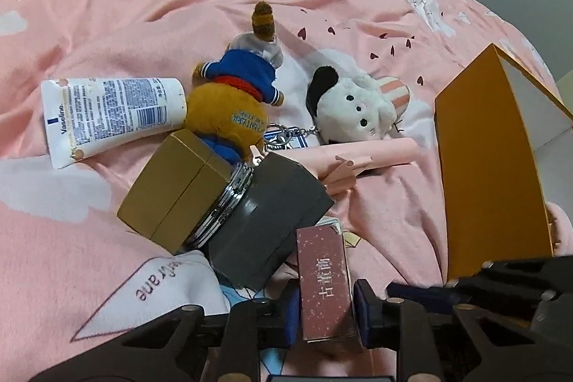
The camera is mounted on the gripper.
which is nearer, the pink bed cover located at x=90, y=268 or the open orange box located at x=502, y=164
pink bed cover
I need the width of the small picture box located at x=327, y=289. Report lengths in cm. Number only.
2.2
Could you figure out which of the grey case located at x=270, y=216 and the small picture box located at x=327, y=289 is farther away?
grey case
